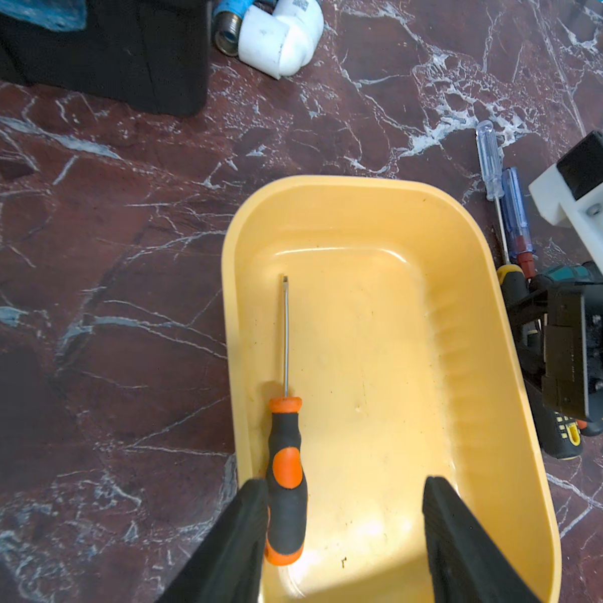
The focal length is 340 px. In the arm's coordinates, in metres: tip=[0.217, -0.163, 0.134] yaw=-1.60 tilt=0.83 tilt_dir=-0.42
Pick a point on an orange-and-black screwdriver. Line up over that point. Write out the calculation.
Orange-and-black screwdriver: pixel (286, 470)
Going straight down, the gripper lands at: (272, 447)
Offset right in the image ≈ 0.007 m
Offset up in the image ≈ -0.011 m
Image right, in the arm's axes = (cos(yaw), sin(yaw)) = (cos(-1.60), sin(-1.60)) = (-0.029, -1.000)
Image up, in the arm's axes = (-sin(yaw), cos(yaw)) = (1.000, -0.029)
Move = offset right * image right + offset up * image up = 0.007 * (-0.029, -1.000) + (-0.011) * (1.000, -0.029) = (-0.011, -0.007) m
Target = tip + move = (0.217, -0.163) + (-0.011, -0.007) = (0.206, -0.170) m
Distance to move = sqrt((-0.011)^2 + (-0.007)^2) = 0.013 m
Already lined up (within 0.02 m)? 0.013 < 0.02, so yes
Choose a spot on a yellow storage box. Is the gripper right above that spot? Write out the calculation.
Yellow storage box: pixel (384, 366)
Going straight down, the gripper lands at: (272, 447)
Offset right in the image ≈ 0.079 m
Offset up in the image ≈ 0.046 m
Image right, in the arm's axes = (cos(yaw), sin(yaw)) = (cos(-1.60), sin(-1.60)) = (-0.029, -1.000)
Image up, in the arm's axes = (-sin(yaw), cos(yaw)) = (1.000, -0.029)
Move = offset right * image right + offset up * image up = 0.079 * (-0.029, -1.000) + 0.046 * (1.000, -0.029) = (0.044, -0.080) m
Target = tip + move = (0.217, -0.163) + (0.044, -0.080) = (0.261, -0.243) m
Distance to move = sqrt(0.044^2 + (-0.080)^2) = 0.091 m
Lined up (within 0.02 m)? 0.091 >= 0.02, so no
